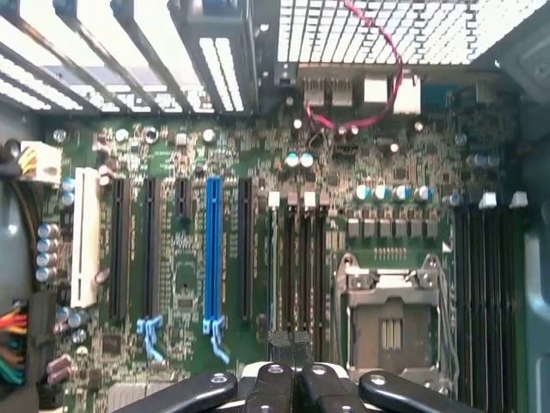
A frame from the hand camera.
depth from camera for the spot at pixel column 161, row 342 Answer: 22.0 centimeters or so.
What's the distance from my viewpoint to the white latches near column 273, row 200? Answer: Approximately 20.7 centimeters.
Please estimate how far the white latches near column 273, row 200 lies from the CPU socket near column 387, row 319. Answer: Looks like 10.8 centimeters.
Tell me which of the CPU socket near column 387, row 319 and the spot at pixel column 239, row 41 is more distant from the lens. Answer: I think the CPU socket near column 387, row 319.
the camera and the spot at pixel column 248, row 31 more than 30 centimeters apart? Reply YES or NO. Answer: NO
